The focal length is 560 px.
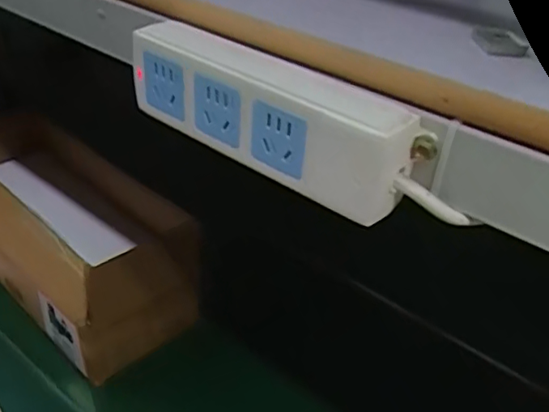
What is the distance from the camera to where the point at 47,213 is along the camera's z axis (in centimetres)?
128.3

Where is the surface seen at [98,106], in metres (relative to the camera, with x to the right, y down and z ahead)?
(-0.261, -0.147, 0.830)

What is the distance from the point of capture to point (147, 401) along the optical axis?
91.8 centimetres

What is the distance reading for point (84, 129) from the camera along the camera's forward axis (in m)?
0.925

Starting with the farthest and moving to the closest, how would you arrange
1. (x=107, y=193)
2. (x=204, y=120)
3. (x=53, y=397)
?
(x=107, y=193), (x=53, y=397), (x=204, y=120)

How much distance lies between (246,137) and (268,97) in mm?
28

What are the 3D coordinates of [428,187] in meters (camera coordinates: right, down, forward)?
(0.073, -0.009, 0.268)

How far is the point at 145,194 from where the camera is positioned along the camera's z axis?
46.03 inches

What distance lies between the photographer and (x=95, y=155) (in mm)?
1030

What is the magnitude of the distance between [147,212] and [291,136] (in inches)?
39.74

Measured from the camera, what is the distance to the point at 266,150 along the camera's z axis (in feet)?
0.924

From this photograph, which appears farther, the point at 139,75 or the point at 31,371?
the point at 31,371

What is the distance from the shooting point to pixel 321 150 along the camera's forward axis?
26.8 cm

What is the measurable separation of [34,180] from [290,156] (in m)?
1.038

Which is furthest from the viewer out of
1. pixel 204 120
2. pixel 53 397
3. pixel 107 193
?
pixel 107 193

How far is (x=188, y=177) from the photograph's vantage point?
1109mm

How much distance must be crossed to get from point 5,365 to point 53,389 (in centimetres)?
9.8

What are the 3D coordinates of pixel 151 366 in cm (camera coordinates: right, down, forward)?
(-20.0, 26.0, 90.9)

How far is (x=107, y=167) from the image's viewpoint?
42.42 inches

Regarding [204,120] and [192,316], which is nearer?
[204,120]

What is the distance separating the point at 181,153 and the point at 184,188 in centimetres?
12.9

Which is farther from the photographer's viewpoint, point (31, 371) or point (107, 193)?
point (107, 193)

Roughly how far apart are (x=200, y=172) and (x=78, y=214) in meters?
0.363
